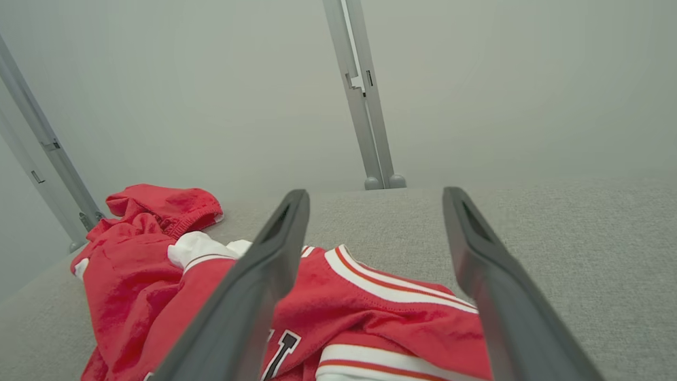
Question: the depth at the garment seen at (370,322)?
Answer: Roughly 224 mm.

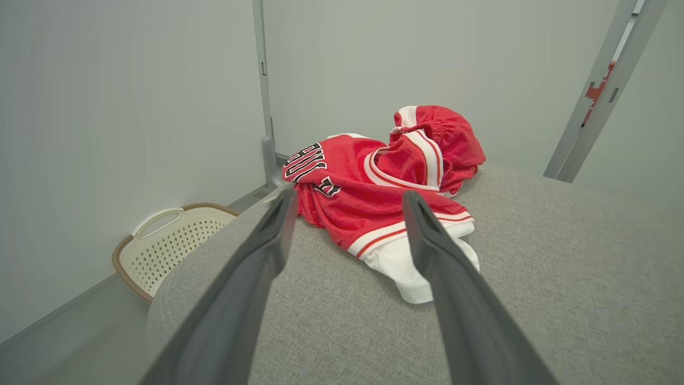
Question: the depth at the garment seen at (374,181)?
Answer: Roughly 304 mm.

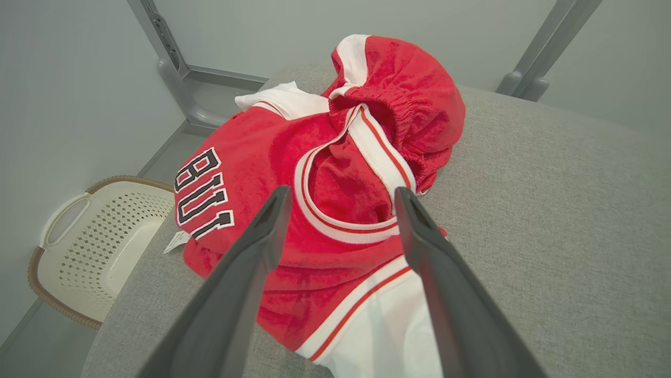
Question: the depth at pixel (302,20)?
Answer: Roughly 642 mm.

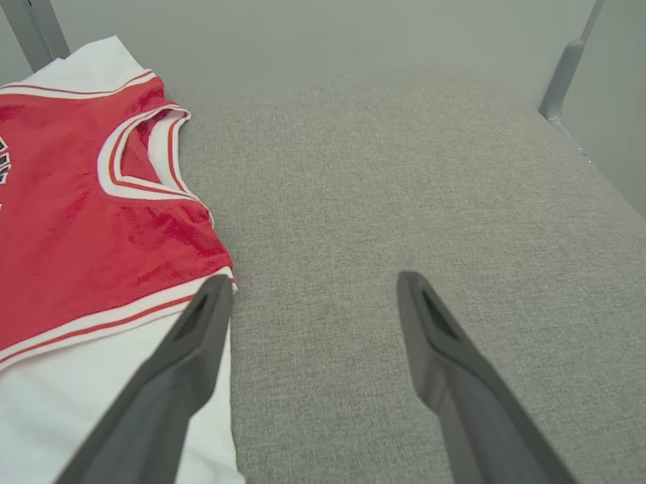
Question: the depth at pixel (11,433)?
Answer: Roughly 171 mm.

